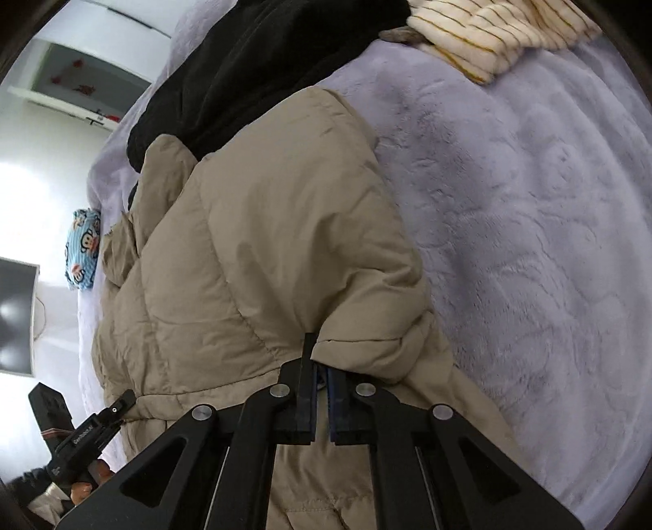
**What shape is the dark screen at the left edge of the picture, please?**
Roughly rectangular

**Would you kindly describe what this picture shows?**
A black gripper reaches over a beige padded jacket on a pale lilac plush blanket, with a black garment and a striped cream cloth nearby and part of a room visible on the left.

**Which is farther from the spot the photo was taken from, the surface at (362, 329) or the surface at (198, 387)?**
The surface at (198, 387) is further away.

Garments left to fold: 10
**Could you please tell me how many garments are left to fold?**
10 garments

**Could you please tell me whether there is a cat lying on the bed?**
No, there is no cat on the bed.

